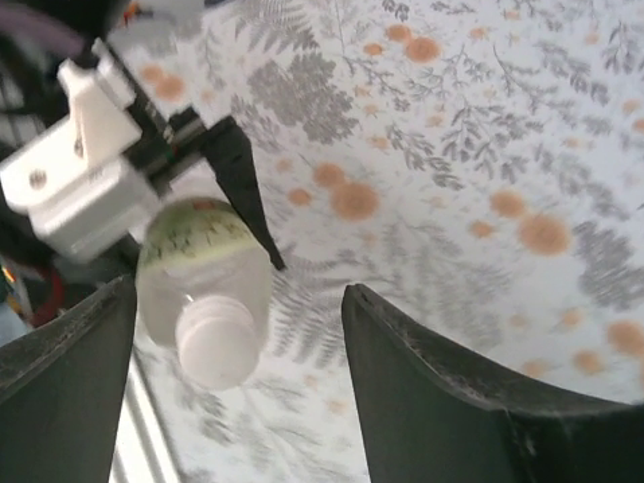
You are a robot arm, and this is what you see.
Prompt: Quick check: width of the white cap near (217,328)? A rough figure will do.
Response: 3 centimeters.

